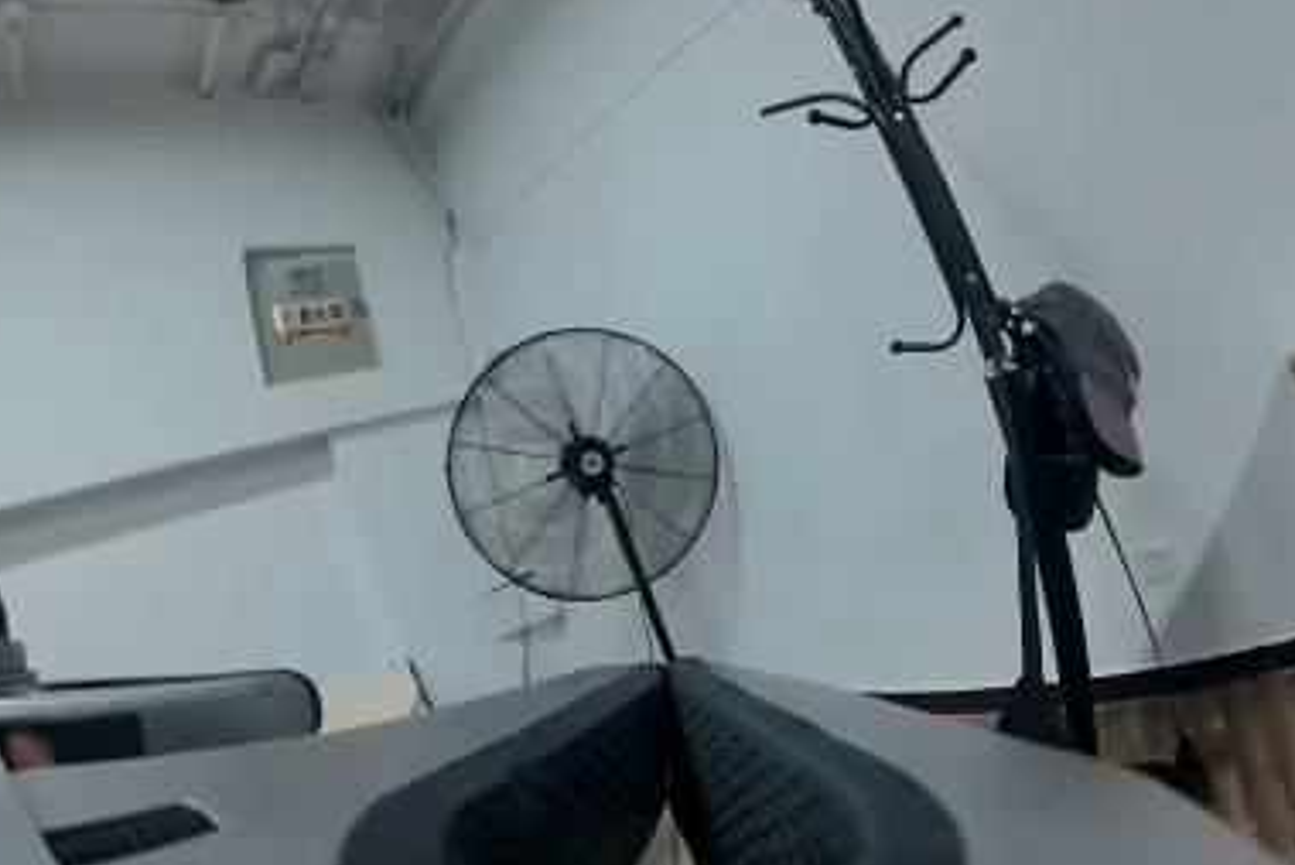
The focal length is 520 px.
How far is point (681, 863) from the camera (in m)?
1.15
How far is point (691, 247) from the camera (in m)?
1.63
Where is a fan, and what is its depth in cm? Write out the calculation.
Location: (582, 422)
Edges: (549, 598), (614, 332)
Apparent size = √((614 - 549)² + (598 - 332)²) = 274 px
Real size ≈ 81.8 cm
Distance = focal length × real size / apparent size = 520 × 81.8 / 274 = 155.2 cm
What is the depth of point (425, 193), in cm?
245.3
